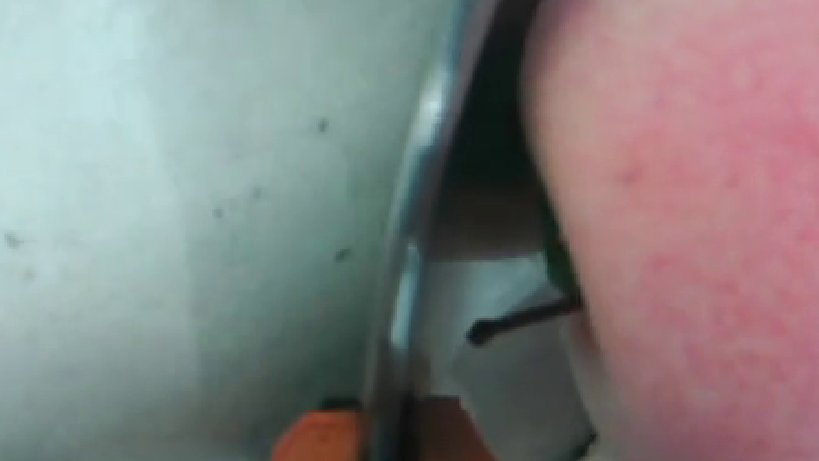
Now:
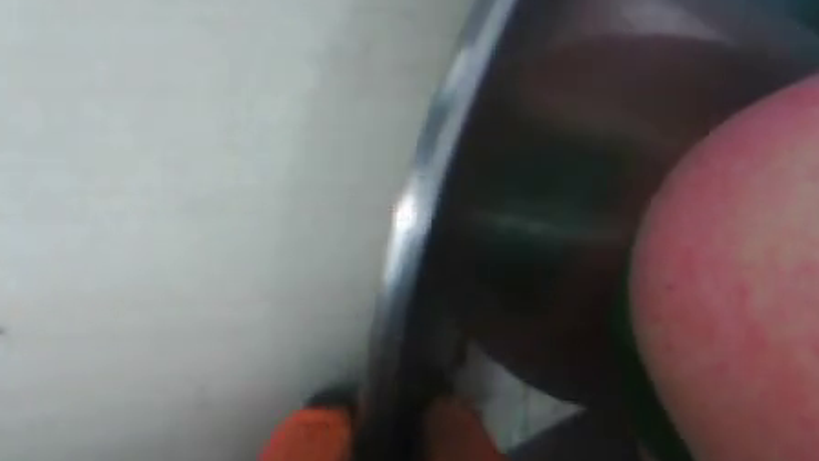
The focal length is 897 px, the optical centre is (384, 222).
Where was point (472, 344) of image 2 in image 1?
moved
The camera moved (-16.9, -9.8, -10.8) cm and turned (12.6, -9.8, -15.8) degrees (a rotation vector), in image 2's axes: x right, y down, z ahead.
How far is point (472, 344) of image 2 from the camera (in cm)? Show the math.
Match in image 1: it moved, so can't triangulate
Estimated depth ≈ 11.7 cm
